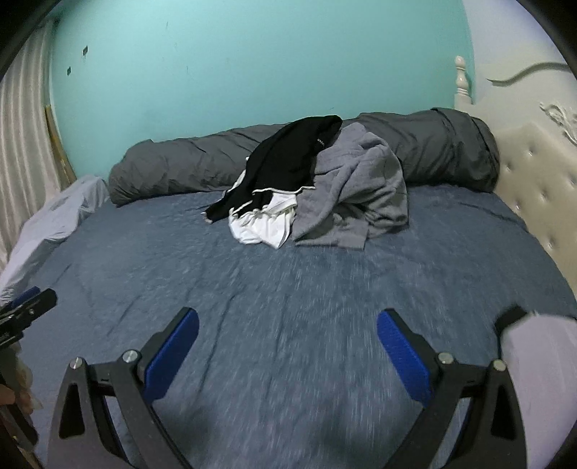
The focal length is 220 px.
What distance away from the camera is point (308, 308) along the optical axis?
384 millimetres

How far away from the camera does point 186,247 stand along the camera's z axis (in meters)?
0.567

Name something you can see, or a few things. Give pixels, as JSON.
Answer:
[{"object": "headboard", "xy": [533, 180]}]

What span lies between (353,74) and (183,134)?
0.877 m

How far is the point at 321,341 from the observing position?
330mm

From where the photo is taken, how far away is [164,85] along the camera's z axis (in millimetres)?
796

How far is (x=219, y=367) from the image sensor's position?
0.307 metres

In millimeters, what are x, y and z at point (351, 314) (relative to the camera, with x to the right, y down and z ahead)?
(108, 113, 360)

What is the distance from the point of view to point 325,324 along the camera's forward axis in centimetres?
35.2

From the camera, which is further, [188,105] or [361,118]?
[188,105]

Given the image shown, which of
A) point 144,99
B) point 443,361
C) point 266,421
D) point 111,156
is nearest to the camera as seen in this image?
point 443,361

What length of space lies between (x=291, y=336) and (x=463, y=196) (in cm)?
69.4

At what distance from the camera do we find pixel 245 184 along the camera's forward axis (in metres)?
0.622

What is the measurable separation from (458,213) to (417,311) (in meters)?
0.393

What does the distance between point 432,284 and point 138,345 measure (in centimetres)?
58.9

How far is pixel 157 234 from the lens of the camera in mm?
635

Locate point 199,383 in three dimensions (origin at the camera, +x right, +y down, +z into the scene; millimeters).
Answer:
(-140, 212, 284)

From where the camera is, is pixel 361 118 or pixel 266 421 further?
pixel 361 118
